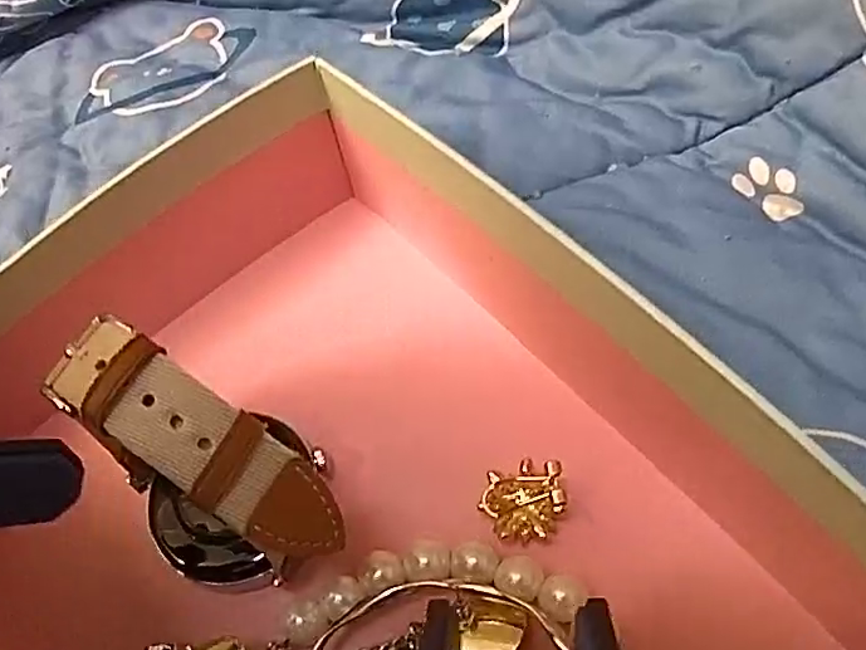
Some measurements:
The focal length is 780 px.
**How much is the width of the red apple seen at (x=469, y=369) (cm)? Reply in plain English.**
This image doesn't seem to have a red apple in it.

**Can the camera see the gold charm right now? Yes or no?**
yes

